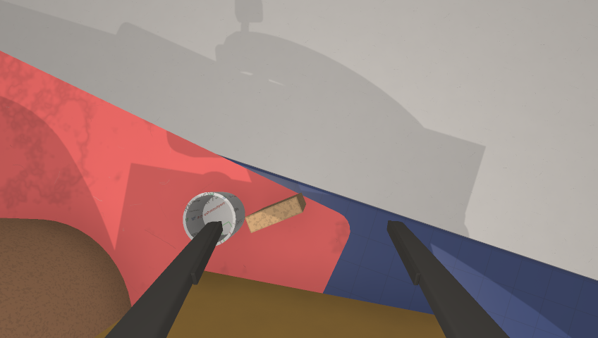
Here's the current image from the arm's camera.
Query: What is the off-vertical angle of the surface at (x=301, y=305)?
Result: around 0 degrees
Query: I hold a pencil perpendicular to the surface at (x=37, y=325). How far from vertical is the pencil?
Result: around 83 degrees
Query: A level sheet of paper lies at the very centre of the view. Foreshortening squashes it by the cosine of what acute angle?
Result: around 5 degrees
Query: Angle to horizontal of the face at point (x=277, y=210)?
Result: around 1 degree
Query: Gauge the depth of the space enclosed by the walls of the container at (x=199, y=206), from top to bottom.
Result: around 3cm
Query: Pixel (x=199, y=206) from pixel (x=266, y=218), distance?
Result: around 9cm
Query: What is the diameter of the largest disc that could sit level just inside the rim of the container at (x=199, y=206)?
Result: around 4cm
